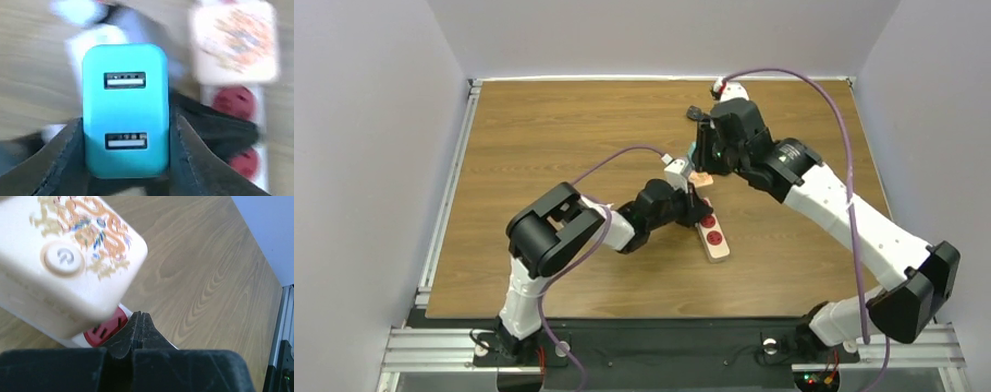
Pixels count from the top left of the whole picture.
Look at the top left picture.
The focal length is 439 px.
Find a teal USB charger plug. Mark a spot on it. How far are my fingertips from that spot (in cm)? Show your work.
Where the fingertips would meet: pixel (129, 128), depth ~ 14.9 cm
Teal USB charger plug: pixel (125, 93), depth ~ 13.0 cm
Forward = object depth - fingertip depth = 13.0 - 14.9 = -1.9 cm
Right of the fingertips ~ 0.0 cm
Down from the fingertips ~ -1.3 cm
Distance = sqrt(forward**2 + right**2 + down**2) = sqrt((-1.9)**2 + 0.0**2 + (-1.3)**2) = 2.3 cm
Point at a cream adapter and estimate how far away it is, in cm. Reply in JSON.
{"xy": [233, 43], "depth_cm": 28.8}
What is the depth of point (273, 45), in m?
0.285
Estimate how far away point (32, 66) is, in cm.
41.0
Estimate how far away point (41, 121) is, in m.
0.407
